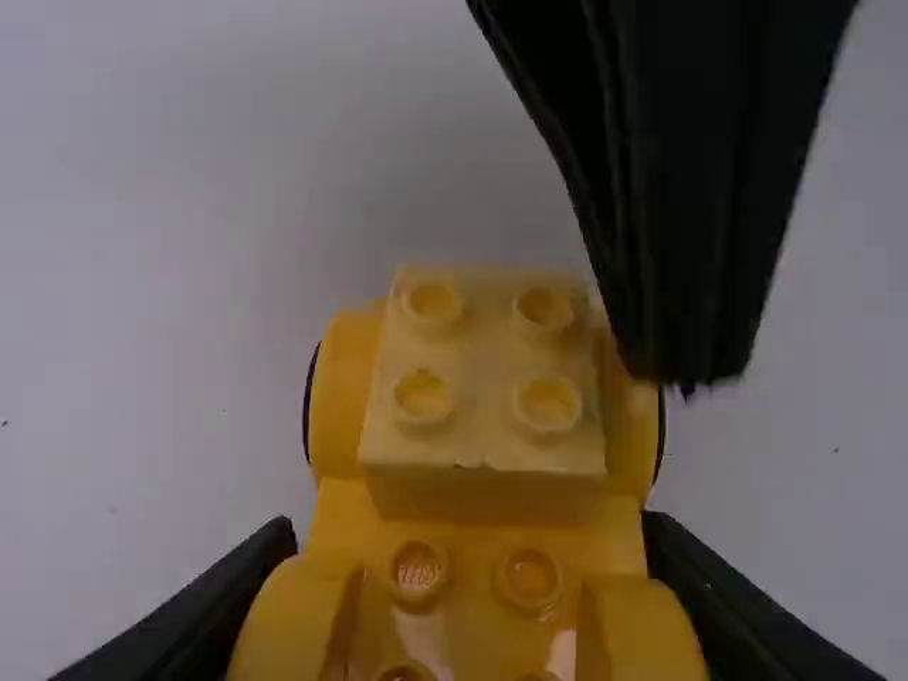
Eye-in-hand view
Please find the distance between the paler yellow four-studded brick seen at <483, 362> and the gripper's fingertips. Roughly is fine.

4 centimetres

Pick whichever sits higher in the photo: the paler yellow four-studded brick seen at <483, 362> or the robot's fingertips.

the paler yellow four-studded brick seen at <483, 362>

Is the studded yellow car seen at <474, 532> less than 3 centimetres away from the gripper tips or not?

yes

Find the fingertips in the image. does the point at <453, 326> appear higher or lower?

higher

